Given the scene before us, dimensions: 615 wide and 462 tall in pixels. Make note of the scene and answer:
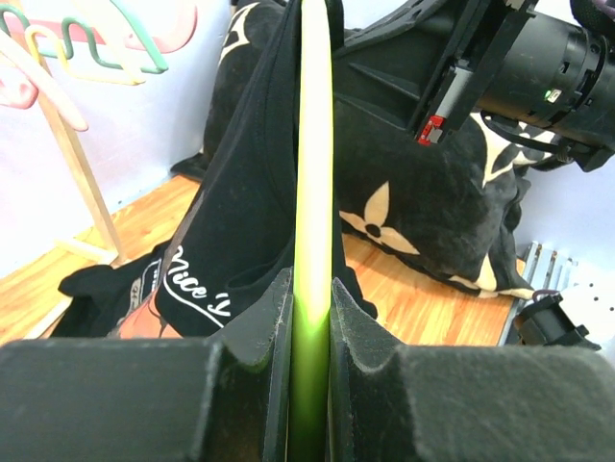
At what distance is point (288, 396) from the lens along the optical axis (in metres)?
0.107

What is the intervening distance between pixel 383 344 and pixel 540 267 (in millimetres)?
784

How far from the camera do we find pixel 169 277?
0.275 m

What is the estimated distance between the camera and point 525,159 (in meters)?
0.537

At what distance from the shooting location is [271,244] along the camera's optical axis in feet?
0.802

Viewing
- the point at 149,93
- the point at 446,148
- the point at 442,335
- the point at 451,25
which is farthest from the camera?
the point at 149,93

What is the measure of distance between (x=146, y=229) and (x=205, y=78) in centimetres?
35.4

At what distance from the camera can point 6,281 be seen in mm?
590

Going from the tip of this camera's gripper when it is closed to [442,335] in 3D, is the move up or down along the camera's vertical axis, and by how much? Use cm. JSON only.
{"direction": "down", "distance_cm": 14.3}

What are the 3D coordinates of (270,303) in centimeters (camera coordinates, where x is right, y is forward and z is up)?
(-1.2, 10.6, -1.9)

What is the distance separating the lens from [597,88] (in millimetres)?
201

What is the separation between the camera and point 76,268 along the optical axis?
2.034 ft

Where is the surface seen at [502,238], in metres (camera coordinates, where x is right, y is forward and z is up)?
(0.315, 0.623, -0.006)

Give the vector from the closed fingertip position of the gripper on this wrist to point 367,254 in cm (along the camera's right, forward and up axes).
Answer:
(10.3, 55.9, -1.9)

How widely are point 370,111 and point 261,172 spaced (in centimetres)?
8.0

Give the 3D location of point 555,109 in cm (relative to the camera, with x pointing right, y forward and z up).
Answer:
(13.8, 21.1, 7.1)

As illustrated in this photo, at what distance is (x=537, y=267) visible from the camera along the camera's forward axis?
73.0 cm

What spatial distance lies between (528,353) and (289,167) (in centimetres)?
19.6

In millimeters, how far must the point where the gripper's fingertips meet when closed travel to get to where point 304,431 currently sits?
57

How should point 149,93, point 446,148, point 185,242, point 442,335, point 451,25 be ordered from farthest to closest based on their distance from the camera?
point 149,93 > point 442,335 > point 446,148 > point 185,242 > point 451,25

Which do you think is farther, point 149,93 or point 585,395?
point 149,93

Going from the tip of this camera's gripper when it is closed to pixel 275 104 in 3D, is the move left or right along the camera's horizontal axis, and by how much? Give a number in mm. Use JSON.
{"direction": "left", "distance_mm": 20}

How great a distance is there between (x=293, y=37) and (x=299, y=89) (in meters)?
0.025

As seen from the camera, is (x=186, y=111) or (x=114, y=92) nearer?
(x=114, y=92)

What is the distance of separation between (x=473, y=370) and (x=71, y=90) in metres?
0.726

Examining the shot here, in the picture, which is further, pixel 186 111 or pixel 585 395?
pixel 186 111

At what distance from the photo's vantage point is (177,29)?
1.040 feet
